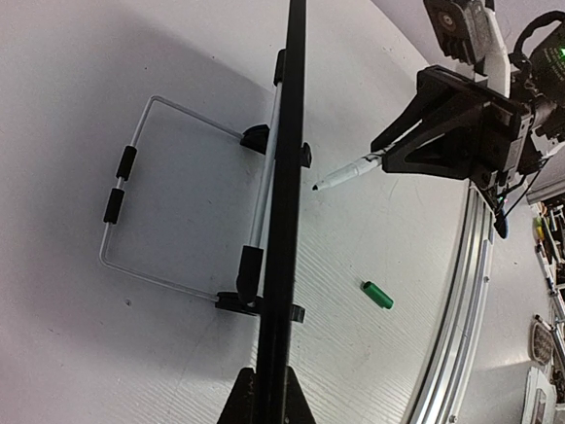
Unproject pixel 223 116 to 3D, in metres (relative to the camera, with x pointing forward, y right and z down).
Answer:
(0.316, -0.058, -0.095)

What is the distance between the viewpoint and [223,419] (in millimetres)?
64

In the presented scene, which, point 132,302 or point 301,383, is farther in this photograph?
point 301,383

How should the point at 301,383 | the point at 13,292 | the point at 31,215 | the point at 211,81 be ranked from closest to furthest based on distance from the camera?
the point at 13,292, the point at 31,215, the point at 301,383, the point at 211,81

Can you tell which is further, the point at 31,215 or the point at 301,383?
the point at 301,383

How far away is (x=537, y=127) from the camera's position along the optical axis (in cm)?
24.0

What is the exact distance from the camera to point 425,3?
17.2 cm

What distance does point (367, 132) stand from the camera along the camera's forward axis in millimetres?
436

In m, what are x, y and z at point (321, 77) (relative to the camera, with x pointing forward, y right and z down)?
(0.423, 0.054, -0.182)

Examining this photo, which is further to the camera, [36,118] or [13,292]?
[36,118]

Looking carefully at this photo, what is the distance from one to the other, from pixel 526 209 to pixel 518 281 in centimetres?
28.4

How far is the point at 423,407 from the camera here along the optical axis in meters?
0.33

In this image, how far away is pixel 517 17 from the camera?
512 millimetres

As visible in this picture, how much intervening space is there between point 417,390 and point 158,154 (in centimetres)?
39.3

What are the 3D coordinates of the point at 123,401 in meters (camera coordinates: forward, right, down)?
(0.192, -0.113, 0.137)

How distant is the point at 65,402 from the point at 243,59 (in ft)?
1.24

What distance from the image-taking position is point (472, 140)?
0.690 feet

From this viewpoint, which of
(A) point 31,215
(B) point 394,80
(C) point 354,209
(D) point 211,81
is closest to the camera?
(A) point 31,215

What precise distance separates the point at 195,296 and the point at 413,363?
0.28m

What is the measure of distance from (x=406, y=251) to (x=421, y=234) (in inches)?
1.95

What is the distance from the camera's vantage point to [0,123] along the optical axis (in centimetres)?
19.5

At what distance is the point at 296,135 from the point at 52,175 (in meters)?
0.23

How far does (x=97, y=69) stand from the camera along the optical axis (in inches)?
10.08
